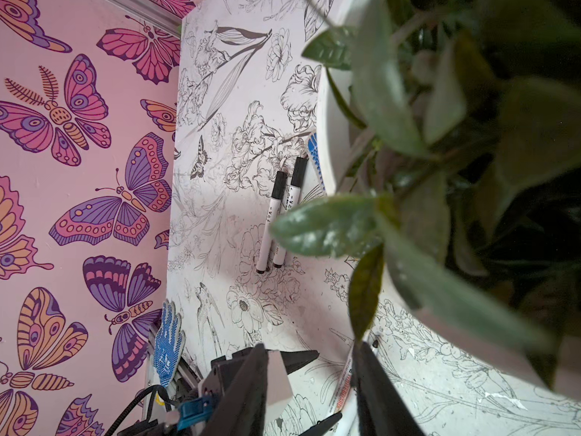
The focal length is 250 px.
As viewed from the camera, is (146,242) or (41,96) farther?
(146,242)

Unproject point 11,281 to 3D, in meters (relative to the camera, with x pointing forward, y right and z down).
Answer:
(0.535, -0.537, 0.114)

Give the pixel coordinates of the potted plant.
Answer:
(501,150)

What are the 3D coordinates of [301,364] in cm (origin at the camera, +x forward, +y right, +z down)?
(26.3, 1.2, 14.0)

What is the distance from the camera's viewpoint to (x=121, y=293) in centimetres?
66.4

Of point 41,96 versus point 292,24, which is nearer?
point 292,24

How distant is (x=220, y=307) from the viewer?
460 mm

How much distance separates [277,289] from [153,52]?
2.053 ft

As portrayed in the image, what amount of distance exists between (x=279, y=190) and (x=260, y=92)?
0.498 feet

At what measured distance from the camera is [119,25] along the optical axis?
582mm

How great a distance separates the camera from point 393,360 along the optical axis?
0.762ft

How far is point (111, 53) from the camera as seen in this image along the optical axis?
580 mm

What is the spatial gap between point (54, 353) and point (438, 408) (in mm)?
754

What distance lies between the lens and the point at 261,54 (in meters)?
0.381

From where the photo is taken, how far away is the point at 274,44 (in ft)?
1.181

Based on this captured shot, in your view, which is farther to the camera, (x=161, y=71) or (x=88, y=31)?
(x=161, y=71)

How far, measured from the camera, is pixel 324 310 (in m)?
0.292

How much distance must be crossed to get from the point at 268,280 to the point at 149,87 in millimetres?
560
